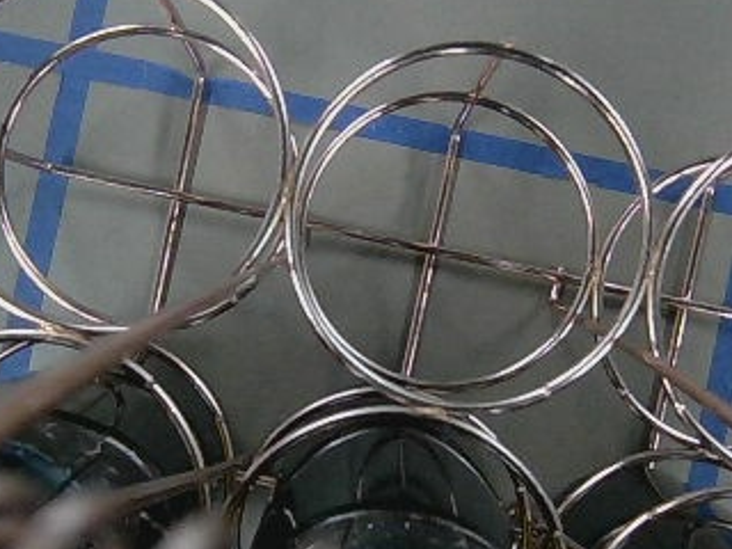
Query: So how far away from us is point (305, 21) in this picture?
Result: 0.358 metres.
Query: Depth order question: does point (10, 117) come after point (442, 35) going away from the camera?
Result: No.
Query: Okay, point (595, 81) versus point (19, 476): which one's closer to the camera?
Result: Point (19, 476).
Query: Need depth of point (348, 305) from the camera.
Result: 0.353 metres.
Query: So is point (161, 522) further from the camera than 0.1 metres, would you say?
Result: Yes.
